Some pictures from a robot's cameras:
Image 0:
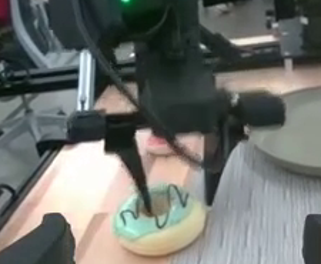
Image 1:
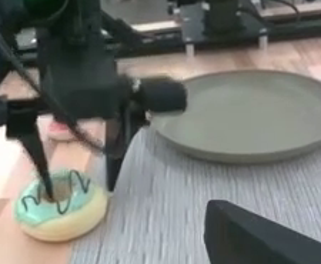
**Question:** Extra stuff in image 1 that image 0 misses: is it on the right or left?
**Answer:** Right

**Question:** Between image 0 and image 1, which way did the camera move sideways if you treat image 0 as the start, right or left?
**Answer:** Right

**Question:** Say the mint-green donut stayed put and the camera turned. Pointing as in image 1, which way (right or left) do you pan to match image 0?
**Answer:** Left

